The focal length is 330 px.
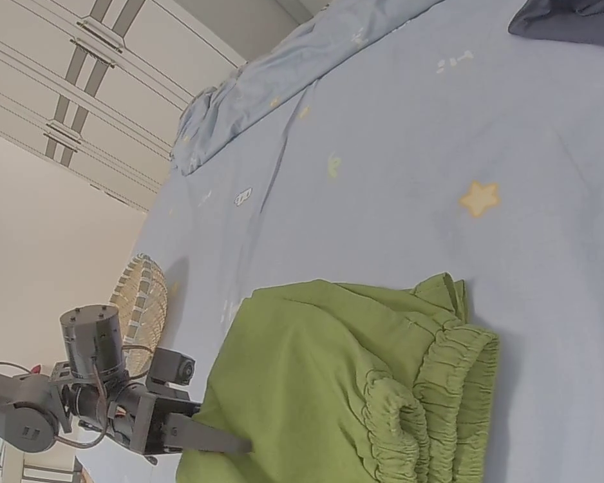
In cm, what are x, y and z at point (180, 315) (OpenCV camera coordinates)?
(-22.2, 12.3, 59.2)

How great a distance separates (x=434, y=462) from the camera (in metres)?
0.139

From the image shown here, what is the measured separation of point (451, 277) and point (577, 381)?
4.44 inches

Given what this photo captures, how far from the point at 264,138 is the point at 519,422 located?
2.256 feet

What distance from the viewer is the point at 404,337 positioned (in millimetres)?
197

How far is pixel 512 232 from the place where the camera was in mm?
214

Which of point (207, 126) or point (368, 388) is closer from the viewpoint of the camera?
point (368, 388)

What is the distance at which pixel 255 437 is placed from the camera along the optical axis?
9.17 inches

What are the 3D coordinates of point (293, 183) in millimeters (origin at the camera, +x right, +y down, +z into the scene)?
(-14, -86, 507)

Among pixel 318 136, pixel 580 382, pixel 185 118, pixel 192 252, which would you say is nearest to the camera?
pixel 580 382

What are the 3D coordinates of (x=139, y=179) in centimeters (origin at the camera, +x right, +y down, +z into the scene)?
(-106.8, -43.3, 220.5)

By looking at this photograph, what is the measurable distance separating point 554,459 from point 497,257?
0.143 meters

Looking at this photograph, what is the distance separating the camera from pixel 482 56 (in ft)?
1.162

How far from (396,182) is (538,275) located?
0.183 m

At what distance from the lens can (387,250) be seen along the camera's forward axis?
11.69 inches

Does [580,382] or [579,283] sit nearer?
[580,382]

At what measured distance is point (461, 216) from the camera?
0.257m

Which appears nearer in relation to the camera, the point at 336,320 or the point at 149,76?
the point at 336,320

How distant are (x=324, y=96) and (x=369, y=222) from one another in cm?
37.2

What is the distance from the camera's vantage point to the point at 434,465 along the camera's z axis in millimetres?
138

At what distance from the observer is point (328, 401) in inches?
8.13

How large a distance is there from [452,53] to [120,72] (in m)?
1.573

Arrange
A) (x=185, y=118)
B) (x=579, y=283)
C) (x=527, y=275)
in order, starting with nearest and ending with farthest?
(x=579, y=283)
(x=527, y=275)
(x=185, y=118)
